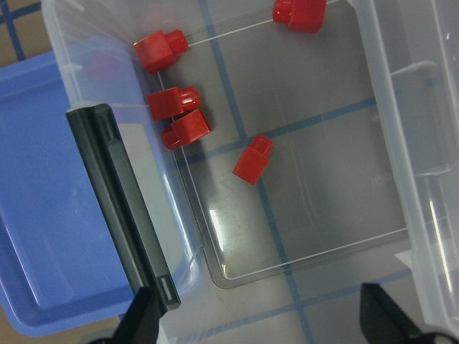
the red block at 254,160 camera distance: 15.3 inches
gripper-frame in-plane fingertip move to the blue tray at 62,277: left: 9.7 inches; down: 4.7 inches
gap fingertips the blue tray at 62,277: 15.4 inches
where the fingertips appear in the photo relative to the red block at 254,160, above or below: below
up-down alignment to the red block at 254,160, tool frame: up: 1.8 inches
